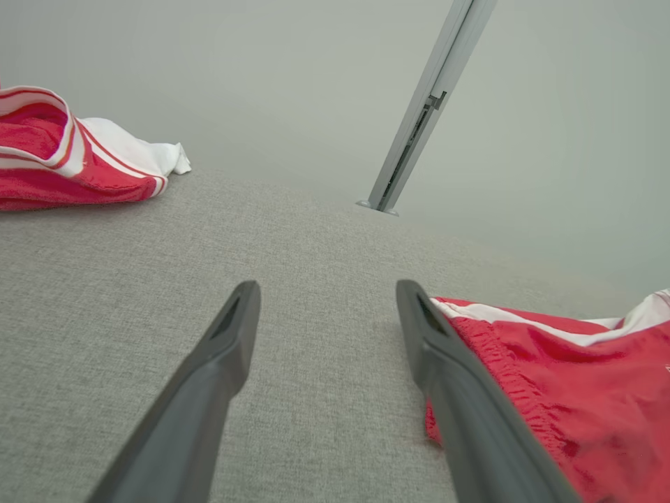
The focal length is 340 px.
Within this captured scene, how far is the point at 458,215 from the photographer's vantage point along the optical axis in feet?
2.707

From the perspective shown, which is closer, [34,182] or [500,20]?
[34,182]

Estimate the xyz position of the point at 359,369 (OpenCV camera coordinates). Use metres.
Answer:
(0.015, 0.072, 0.207)

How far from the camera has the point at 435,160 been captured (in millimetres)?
749

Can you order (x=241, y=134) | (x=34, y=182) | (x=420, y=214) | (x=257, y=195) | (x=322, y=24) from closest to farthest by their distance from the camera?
(x=34, y=182), (x=257, y=195), (x=322, y=24), (x=241, y=134), (x=420, y=214)

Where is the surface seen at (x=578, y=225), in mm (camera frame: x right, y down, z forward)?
(607, -65, 848)

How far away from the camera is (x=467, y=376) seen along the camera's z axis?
0.069m

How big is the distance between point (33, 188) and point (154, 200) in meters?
0.084

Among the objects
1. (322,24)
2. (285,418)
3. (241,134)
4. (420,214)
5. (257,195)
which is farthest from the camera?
(420,214)

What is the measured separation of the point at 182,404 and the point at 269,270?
191 millimetres

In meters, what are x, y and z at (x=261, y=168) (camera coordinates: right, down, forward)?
(-0.156, -0.175, 0.738)

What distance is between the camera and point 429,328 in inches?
3.21

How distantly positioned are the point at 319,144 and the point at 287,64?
0.514ft

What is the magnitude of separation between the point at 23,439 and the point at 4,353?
0.045m

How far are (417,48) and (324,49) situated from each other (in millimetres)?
169

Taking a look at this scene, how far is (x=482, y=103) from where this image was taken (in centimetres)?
68.8

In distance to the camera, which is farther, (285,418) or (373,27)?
(373,27)

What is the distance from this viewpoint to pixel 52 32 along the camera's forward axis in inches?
23.15

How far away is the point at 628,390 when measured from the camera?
0.239 meters

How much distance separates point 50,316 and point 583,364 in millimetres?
347

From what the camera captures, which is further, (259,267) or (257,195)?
(257,195)

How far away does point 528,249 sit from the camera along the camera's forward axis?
88.0 centimetres

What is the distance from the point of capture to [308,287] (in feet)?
0.833
